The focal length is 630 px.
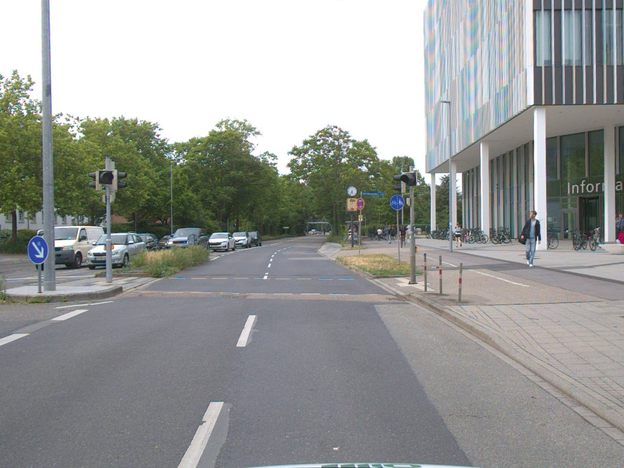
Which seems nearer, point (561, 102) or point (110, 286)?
point (110, 286)

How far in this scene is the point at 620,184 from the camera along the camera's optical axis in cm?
4424

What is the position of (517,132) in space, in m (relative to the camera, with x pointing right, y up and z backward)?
(15.47, 7.27, -46.78)

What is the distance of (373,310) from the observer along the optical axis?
42.2 feet

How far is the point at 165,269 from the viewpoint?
23.1m

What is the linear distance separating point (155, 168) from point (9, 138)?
102ft

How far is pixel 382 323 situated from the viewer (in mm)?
10889

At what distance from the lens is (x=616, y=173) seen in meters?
44.3

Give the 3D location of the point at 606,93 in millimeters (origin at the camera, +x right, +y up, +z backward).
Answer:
(17171, 7793, -36035)

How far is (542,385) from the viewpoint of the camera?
20.9ft

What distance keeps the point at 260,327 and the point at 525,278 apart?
1004 centimetres

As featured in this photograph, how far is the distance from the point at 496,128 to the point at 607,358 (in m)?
39.8

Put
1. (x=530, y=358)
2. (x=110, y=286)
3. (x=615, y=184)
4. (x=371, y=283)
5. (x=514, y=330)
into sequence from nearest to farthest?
(x=530, y=358) → (x=514, y=330) → (x=110, y=286) → (x=371, y=283) → (x=615, y=184)

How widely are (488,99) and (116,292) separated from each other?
3737cm

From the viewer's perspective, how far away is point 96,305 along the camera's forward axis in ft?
45.1

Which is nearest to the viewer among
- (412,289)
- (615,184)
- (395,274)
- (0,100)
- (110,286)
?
(412,289)

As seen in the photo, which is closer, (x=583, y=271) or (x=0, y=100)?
(x=583, y=271)

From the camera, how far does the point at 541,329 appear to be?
913cm

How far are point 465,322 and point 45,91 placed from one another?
1077cm

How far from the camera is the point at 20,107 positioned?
4610 cm

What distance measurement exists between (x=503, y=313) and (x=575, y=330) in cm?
197

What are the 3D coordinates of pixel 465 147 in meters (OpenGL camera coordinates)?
(13.63, 7.35, -55.50)

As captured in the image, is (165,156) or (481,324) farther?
(165,156)
